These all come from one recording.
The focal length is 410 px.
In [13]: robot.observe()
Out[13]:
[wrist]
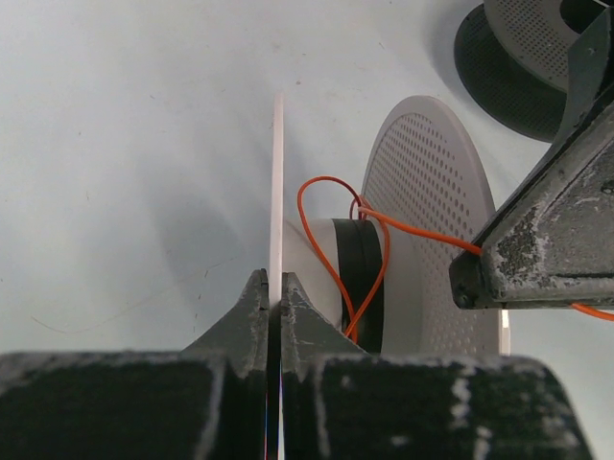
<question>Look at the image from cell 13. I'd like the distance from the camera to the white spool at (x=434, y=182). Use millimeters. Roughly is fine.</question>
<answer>Somewhere near 158mm.</answer>
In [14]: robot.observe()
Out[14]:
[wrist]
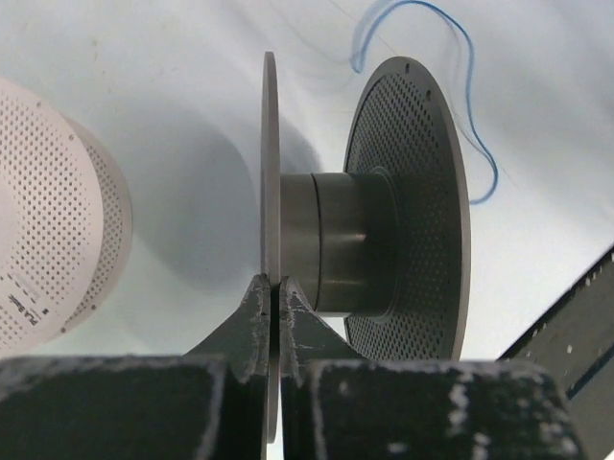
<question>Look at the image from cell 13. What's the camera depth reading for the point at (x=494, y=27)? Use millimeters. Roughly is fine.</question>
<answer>The camera is 380mm from the point at (x=494, y=27).</answer>
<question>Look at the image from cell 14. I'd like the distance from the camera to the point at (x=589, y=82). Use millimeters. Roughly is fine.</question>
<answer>Estimated at 380mm.</answer>
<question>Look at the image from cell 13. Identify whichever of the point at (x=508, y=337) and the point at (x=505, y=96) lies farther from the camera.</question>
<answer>I think the point at (x=505, y=96).</answer>
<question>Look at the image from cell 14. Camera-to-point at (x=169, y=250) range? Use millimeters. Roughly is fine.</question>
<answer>331mm or so.</answer>
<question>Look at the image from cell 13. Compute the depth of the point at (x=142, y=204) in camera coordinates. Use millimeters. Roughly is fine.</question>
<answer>Close to 352mm.</answer>
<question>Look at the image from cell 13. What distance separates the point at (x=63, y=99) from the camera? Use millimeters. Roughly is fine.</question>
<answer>The point at (x=63, y=99) sits about 380mm away.</answer>
